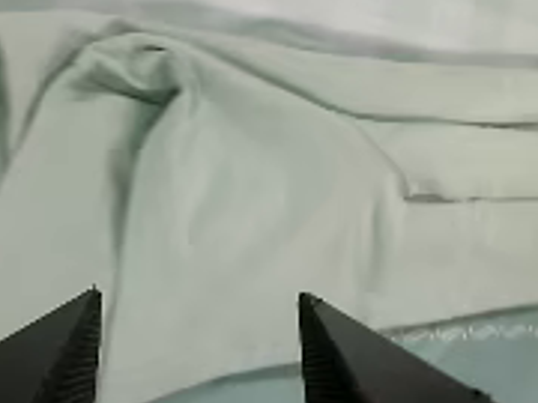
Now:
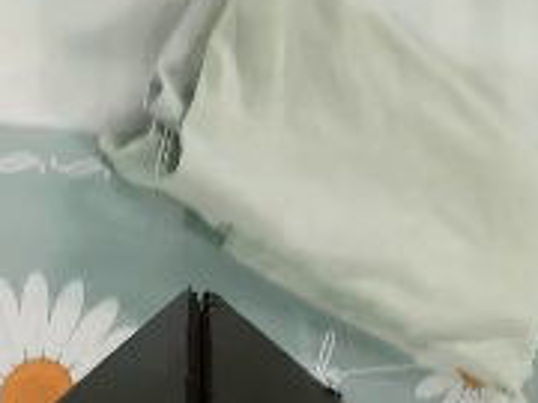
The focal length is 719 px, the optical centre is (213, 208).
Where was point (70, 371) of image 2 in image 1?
out of view
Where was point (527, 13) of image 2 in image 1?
out of view
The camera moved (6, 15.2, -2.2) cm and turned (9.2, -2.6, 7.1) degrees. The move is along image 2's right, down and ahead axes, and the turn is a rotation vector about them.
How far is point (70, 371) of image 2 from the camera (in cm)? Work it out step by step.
Match in image 1: out of view, so can't triangulate
Estimated depth ≈ 36.2 cm
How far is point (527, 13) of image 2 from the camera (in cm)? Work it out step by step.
Match in image 1: out of view, so can't triangulate
Estimated depth ≈ 54.9 cm
